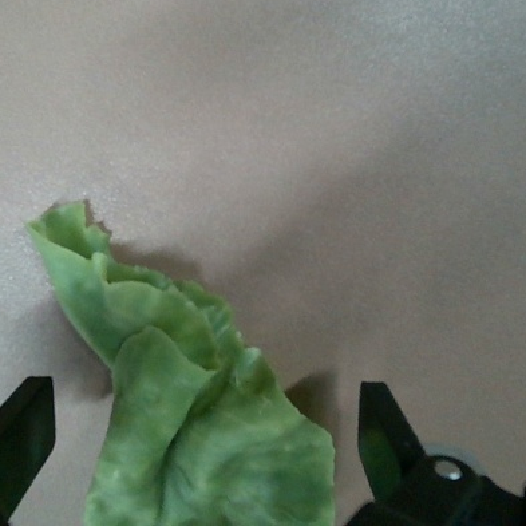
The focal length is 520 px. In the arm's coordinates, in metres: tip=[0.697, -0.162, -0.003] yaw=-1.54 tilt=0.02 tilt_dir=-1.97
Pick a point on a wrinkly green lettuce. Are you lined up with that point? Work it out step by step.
Wrinkly green lettuce: at (206, 446)
Spot straight below the gripper: (207, 406)
Offset right in the picture ≈ 0.001 m
Offset up in the picture ≈ -0.004 m
Picture right, in the arm's axes = (cos(yaw), sin(yaw)) = (cos(-1.54), sin(-1.54)) = (0.031, -1.000)
Picture up, in the arm's axes = (-sin(yaw), cos(yaw)) = (1.000, 0.031)
Move = offset right · picture right + offset up · picture up = 0.001 · (0.031, -1.000) + (-0.004) · (1.000, 0.031) = (-0.004, -0.001) m
Goal = tip + move = (0.697, -0.162) + (-0.004, -0.001) = (0.693, -0.163) m
Distance to move = √((-0.004)² + (-0.001)²) = 0.004 m
Lined up (within 0.02 m)? 0.004 < 0.02, so yes
